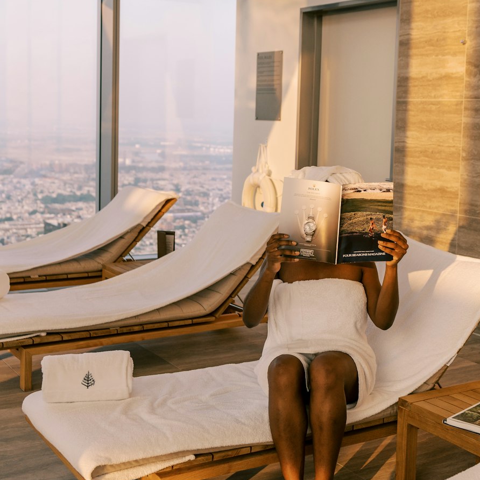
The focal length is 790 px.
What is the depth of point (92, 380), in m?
2.61
